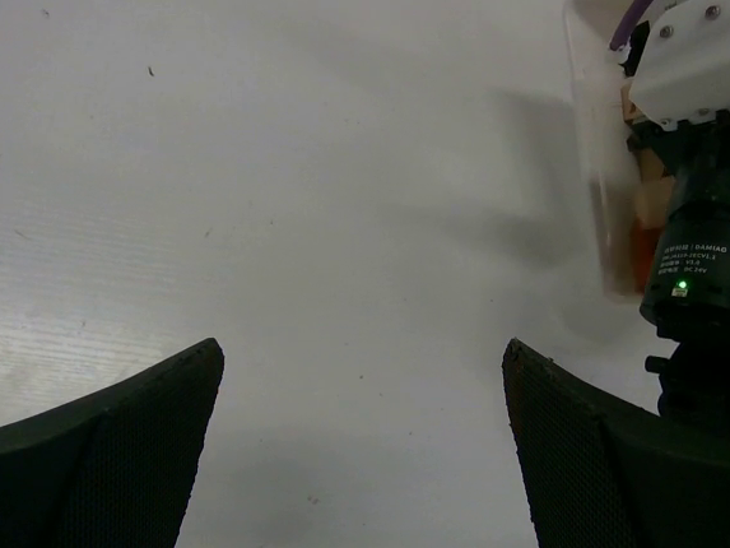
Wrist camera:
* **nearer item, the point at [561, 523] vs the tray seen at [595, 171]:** The point at [561, 523].
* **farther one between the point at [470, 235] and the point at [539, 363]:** The point at [470, 235].
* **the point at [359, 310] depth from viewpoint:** 413 mm.
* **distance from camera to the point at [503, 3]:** 587 mm.
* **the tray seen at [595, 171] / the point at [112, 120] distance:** 366 mm.
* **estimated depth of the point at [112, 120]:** 371 mm.
